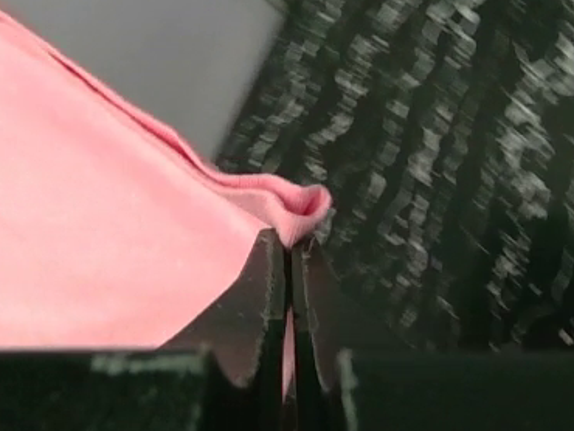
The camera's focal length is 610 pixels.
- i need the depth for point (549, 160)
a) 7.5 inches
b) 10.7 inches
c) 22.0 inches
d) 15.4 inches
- c
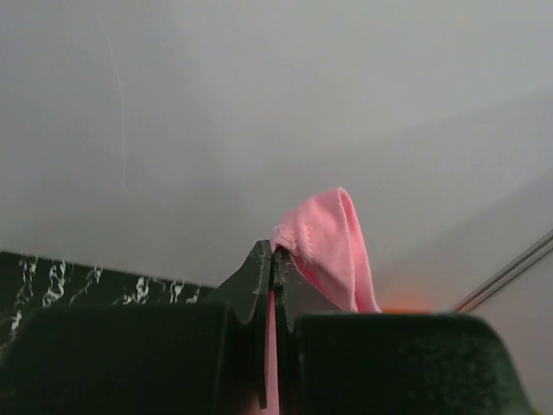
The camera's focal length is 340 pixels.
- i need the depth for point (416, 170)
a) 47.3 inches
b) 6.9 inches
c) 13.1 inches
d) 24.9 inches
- d
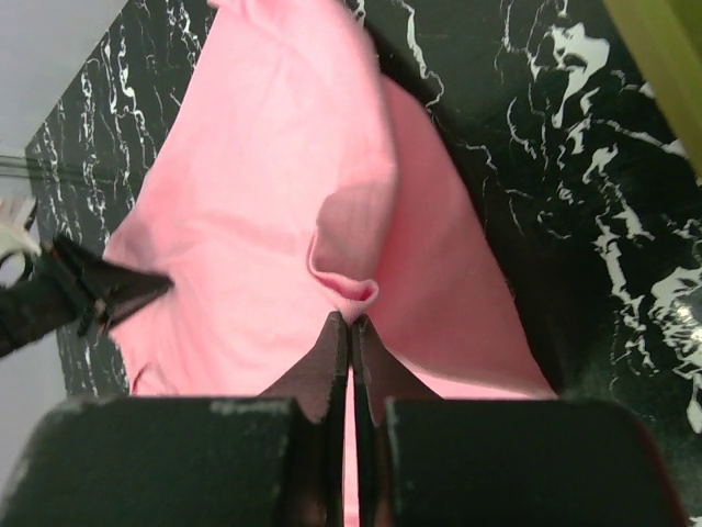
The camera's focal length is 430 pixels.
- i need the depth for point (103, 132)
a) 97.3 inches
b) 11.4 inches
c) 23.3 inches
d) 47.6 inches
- c
